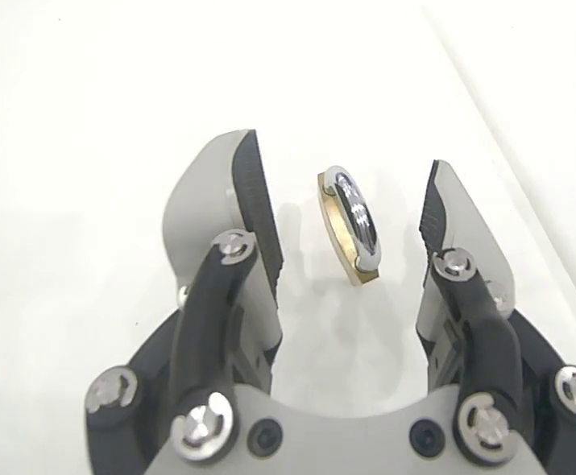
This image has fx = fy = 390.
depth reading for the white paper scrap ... No white paper scrap in this image
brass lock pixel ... (353, 229)
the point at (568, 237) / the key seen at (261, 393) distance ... No key visible
